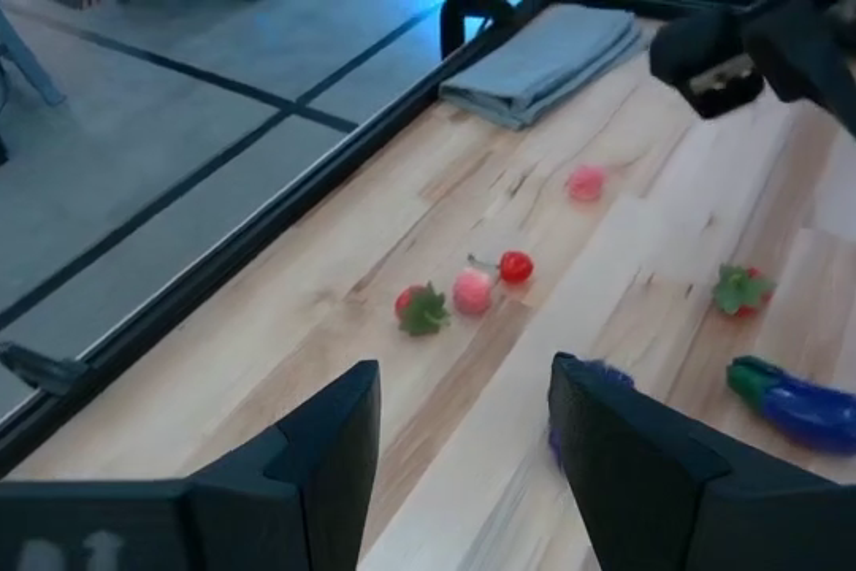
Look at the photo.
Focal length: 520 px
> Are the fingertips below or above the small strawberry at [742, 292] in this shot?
below
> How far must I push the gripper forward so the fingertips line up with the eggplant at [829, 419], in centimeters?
13.4 cm
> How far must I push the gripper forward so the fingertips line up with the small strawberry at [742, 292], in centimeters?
21.4 cm
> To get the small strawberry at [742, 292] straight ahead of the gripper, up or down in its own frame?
down
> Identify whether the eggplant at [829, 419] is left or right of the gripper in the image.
right
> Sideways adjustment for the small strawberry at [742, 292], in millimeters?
right 202 mm
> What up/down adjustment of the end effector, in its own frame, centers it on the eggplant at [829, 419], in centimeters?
down 10.1 cm
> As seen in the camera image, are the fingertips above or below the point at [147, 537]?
above
